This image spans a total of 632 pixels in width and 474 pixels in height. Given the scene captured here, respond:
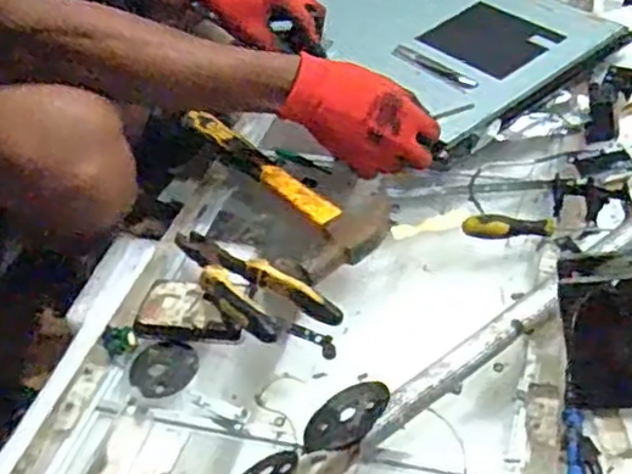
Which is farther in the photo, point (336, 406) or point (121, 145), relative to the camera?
point (121, 145)

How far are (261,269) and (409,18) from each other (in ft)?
1.533

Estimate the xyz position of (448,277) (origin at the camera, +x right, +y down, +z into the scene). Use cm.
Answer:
(12.9, 3.9, 72.2)

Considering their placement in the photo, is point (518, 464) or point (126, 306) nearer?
point (518, 464)

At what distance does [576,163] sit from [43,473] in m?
0.568

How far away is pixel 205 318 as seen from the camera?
657 mm

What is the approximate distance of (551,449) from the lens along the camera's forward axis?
54.6 cm

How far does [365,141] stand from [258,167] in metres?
0.135

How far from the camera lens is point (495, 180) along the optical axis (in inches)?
29.31

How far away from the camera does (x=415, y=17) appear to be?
0.988m

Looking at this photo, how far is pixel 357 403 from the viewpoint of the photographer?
1.865 ft

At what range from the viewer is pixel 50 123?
2.193ft

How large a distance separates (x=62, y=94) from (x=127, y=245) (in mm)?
176

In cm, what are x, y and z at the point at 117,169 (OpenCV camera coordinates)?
(-18.6, -6.4, 72.7)

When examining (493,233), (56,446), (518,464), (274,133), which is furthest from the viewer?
(274,133)

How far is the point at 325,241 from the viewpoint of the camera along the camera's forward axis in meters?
0.712

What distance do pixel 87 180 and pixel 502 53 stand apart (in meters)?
0.513

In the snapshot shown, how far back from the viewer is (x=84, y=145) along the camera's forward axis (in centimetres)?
68.1

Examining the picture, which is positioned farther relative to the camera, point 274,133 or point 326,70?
point 274,133

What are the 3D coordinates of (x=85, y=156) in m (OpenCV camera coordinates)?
(-0.203, -0.072, 0.687)

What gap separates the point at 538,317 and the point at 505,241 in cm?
11.4

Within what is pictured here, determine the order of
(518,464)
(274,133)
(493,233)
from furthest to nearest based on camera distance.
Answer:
1. (274,133)
2. (493,233)
3. (518,464)

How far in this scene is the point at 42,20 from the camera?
0.709m
